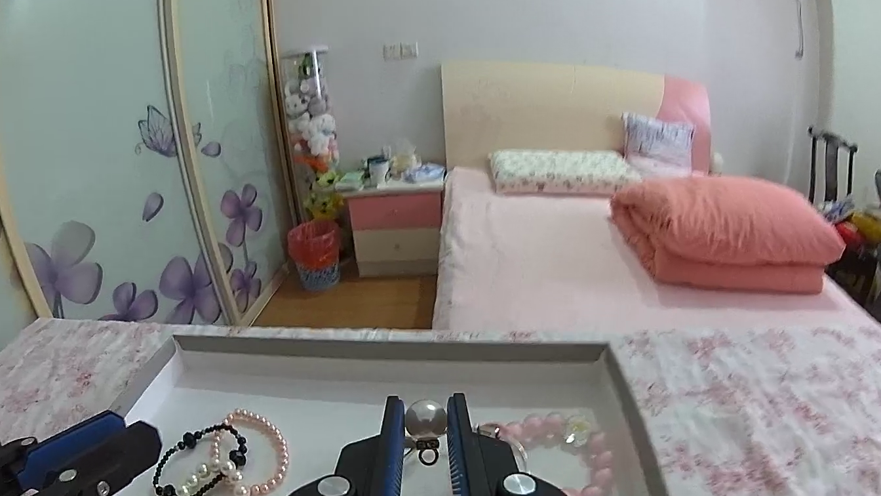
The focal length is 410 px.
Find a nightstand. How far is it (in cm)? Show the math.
Position in the image: (395, 222)
Edge pixels: (393, 182), (396, 275)
Span in the image = √((396 - 393)² + (275 - 182)²) = 93 px
True span ≈ 45.5 cm
Distance from the camera = focal length · true span / span in the image = 410 · 45.5 / 93 = 200.6 cm
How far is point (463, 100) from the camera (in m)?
1.793
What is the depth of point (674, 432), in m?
0.210
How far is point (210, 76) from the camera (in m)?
1.276
